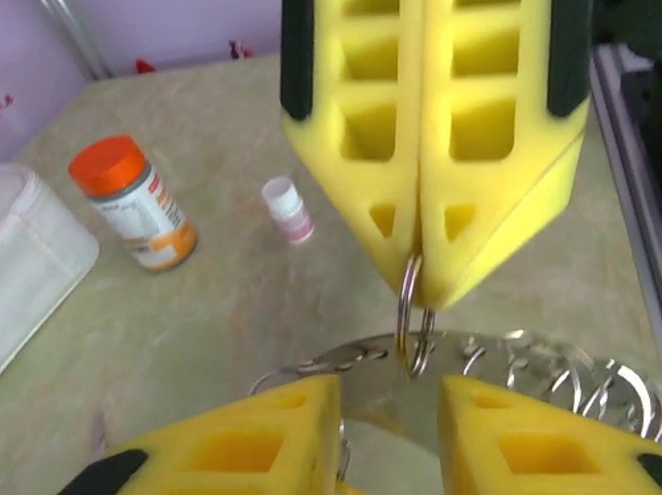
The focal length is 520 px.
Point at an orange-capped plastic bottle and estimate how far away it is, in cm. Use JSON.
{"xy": [131, 201], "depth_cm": 39.0}
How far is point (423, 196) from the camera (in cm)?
8.5
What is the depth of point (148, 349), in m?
0.383
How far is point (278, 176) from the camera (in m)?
0.506
